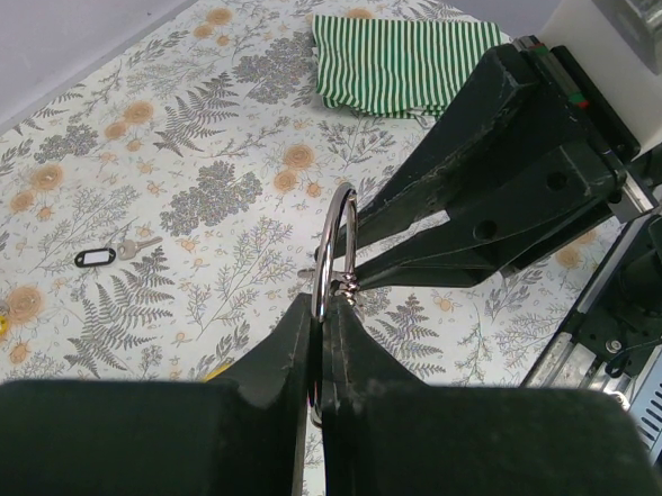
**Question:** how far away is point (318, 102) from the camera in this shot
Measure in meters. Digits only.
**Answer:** 0.610

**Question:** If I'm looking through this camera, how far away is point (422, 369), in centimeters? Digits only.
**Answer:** 45.7

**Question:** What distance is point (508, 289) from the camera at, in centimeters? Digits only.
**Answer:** 49.4

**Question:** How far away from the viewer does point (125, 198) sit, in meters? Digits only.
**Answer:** 0.545

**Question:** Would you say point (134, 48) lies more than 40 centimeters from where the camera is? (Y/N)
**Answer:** Y

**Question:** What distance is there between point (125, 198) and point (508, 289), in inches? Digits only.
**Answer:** 18.6

